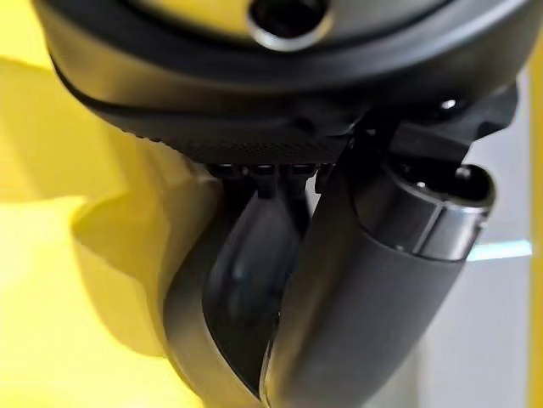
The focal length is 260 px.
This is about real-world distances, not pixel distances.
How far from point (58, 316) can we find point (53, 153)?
0.210 ft

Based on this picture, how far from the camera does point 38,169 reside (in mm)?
96

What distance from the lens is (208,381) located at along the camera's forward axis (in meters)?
0.111

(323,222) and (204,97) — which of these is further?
(323,222)

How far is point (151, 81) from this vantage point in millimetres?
46

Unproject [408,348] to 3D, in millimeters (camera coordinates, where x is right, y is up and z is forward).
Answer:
(34, -36, 70)

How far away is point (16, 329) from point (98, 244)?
0.128 feet

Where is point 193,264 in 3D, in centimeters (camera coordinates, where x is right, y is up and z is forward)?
(-4.1, -2.2, 11.6)

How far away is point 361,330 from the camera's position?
66 mm

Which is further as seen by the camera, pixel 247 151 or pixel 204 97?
pixel 247 151

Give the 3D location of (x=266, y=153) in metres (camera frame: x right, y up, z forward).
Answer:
(-0.005, 0.018, 0.072)

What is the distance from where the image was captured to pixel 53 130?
98 mm

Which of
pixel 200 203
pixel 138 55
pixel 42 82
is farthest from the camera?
pixel 200 203

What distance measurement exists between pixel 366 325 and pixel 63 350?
0.392ft

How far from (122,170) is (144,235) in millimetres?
31

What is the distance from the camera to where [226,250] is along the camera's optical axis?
10.5 centimetres

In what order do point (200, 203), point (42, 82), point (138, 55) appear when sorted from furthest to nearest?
point (200, 203) > point (42, 82) > point (138, 55)

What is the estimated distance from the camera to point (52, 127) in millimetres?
98

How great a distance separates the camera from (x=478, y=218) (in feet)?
0.175

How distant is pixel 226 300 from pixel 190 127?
73 millimetres

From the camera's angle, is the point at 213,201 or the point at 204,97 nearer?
the point at 204,97

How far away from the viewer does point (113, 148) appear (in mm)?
110

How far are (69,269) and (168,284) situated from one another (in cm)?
4.0
